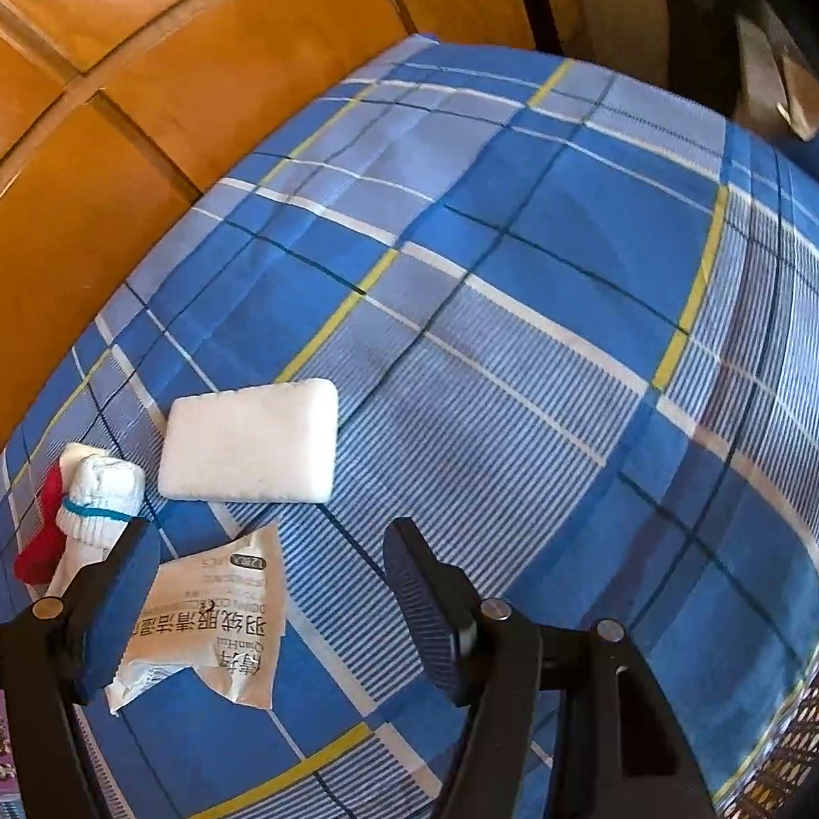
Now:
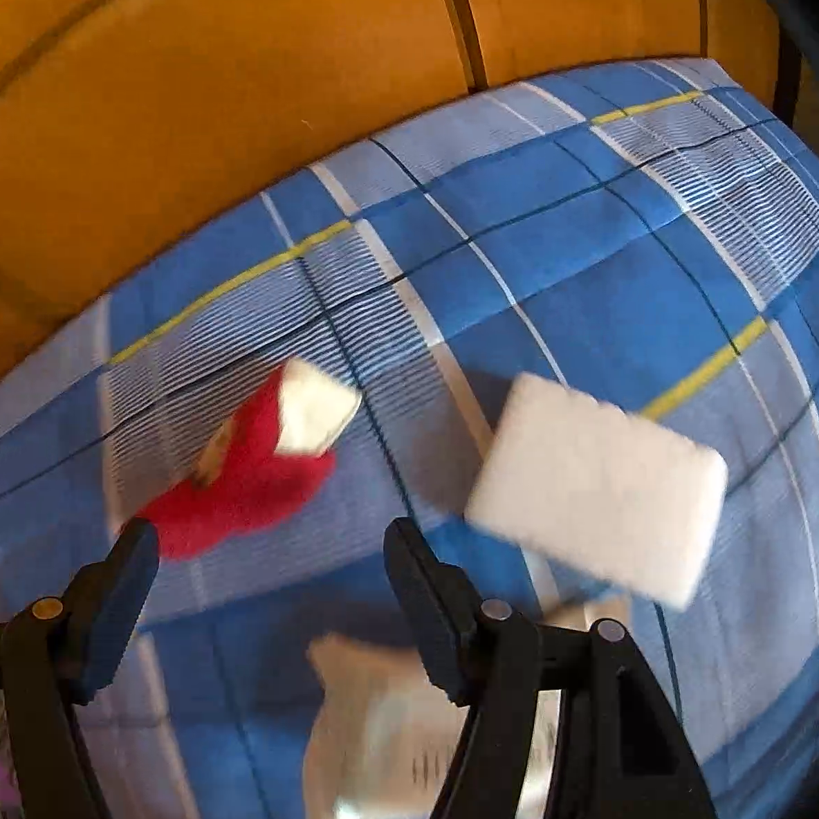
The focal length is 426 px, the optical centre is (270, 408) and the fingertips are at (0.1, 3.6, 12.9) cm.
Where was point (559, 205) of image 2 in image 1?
[223, 271]
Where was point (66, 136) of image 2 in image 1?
out of view
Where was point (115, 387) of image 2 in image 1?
[15, 500]
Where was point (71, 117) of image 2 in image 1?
out of view
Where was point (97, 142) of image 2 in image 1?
out of view
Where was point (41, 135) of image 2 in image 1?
out of view
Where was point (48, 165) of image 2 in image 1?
out of view
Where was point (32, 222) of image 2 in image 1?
out of view
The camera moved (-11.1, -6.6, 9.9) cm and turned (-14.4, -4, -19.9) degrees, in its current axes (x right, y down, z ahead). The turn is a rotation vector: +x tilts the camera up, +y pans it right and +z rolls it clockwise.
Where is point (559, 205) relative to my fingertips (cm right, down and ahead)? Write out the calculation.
Match in image 1: (223, 271)
Lens distortion: too large to triangulate
Depth by eye ~ 15.6 cm
Right of the camera ~ 14.3 cm
Down from the camera ~ -10.0 cm
From the fingertips = (right, down, depth) - fingertips = (14.3, -10.0, 15.6) - (0.1, 3.6, 12.9) = (14.2, -13.6, 2.7) cm
If I closed now, would that point be between the fingertips? no
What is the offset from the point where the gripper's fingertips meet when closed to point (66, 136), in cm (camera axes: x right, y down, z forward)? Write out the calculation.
Match in image 1: out of view, so can't triangulate
Depth by eye ~ 19.7 cm
Right of the camera ~ -12.3 cm
Down from the camera ~ -16.5 cm
From the fingertips = (right, down, depth) - fingertips = (-12.3, -16.5, 19.7) - (0.1, 3.6, 12.9) = (-12.4, -20.1, 6.8) cm
If I closed now, would that point be between the fingertips? no
